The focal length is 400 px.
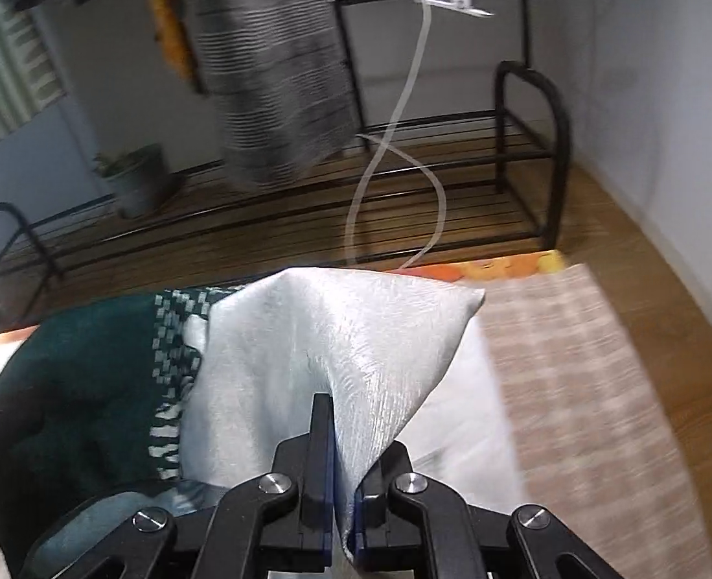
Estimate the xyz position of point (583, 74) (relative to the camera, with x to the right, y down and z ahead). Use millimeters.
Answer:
(743, -690, 998)

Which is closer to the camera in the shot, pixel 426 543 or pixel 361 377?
pixel 426 543

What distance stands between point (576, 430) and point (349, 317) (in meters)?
0.221

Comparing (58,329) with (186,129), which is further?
(186,129)

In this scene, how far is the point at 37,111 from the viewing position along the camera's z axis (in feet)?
1.950

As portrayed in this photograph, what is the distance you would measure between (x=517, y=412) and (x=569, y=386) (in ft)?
0.160

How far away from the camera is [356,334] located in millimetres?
114

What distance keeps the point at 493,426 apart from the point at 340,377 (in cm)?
14.4

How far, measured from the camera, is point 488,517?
7.0 centimetres

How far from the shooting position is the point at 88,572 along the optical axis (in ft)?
0.142

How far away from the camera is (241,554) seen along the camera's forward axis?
0.054 metres

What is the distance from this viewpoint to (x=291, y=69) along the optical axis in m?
0.484

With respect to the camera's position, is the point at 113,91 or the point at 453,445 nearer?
the point at 453,445

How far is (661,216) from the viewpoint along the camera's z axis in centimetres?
81.1

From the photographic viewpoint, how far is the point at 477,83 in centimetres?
121.4

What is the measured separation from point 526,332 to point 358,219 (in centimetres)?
77.0

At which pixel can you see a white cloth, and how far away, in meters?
[472, 421], 0.214 meters

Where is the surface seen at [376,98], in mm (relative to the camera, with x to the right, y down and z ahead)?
(74, -646, 1243)
